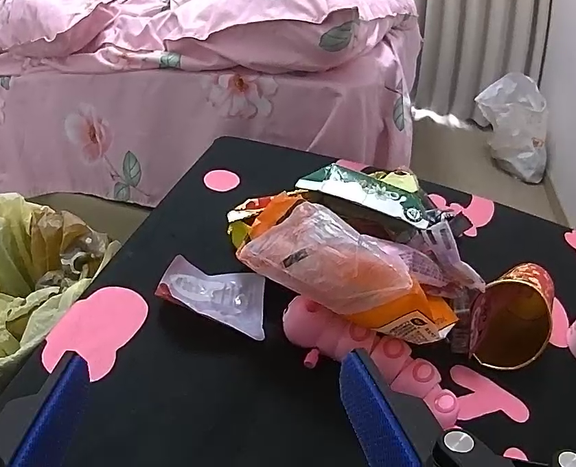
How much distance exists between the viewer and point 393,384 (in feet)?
0.827

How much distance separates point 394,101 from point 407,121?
47 millimetres

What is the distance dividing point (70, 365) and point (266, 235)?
15.5 cm

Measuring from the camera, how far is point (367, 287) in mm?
211

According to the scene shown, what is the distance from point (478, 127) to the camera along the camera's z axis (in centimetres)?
213.7

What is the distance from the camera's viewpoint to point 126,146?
69.0 centimetres

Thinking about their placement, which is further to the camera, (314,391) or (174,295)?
(174,295)

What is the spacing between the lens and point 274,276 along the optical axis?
0.794ft

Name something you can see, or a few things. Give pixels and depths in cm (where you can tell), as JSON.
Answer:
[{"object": "tipped paper cup", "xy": [517, 317], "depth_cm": 31.8}, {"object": "pink caterpillar toy", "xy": [386, 358]}, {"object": "clear torn wrapper", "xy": [222, 296]}]

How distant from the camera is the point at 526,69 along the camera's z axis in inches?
74.46

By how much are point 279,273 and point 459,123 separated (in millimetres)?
2224

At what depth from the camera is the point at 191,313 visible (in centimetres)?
29.1

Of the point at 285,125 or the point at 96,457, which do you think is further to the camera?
the point at 285,125

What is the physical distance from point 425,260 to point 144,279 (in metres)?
0.205

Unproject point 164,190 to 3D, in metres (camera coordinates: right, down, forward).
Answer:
(-0.213, -0.075, 0.715)

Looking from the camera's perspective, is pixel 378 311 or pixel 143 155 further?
pixel 143 155

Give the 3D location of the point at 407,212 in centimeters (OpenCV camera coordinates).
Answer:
(7.3, -1.3, 25.2)

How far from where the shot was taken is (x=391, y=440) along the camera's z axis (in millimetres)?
83
